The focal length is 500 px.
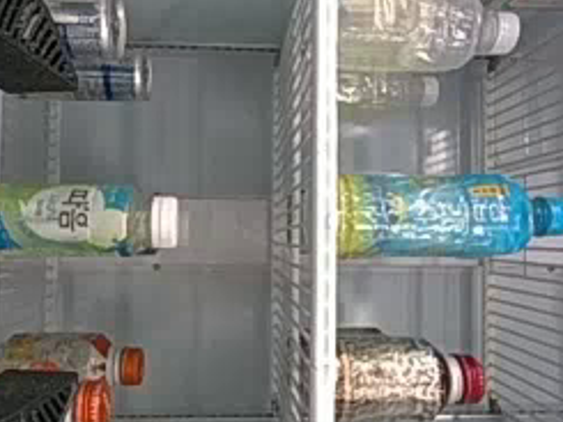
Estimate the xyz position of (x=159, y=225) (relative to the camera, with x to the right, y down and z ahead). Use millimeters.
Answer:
(-92, 11, 370)

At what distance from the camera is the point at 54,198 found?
0.353 metres

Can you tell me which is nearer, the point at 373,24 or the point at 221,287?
the point at 373,24

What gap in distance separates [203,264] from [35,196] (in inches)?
12.24

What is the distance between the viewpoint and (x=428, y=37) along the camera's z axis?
0.358 metres

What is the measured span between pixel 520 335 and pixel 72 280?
0.565m

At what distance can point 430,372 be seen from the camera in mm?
369

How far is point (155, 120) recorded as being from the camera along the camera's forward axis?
0.654m

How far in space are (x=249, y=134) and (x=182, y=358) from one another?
1.009 ft

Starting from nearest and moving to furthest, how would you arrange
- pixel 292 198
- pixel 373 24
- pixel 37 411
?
pixel 37 411
pixel 373 24
pixel 292 198

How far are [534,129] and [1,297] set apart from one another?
666mm

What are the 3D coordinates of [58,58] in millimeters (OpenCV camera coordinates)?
(-68, -47, 151)

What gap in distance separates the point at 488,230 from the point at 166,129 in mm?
433

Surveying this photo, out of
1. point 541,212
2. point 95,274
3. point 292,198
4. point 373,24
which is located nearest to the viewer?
point 373,24

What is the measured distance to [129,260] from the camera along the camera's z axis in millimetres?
636

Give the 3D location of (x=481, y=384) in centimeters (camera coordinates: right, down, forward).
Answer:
(15.1, 13.2, 38.0)

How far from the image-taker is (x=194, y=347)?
63.8cm

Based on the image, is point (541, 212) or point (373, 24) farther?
point (541, 212)

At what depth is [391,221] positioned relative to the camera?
0.361 metres

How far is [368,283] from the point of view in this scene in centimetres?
67.6

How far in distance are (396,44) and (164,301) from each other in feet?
1.423

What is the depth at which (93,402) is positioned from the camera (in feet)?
1.132
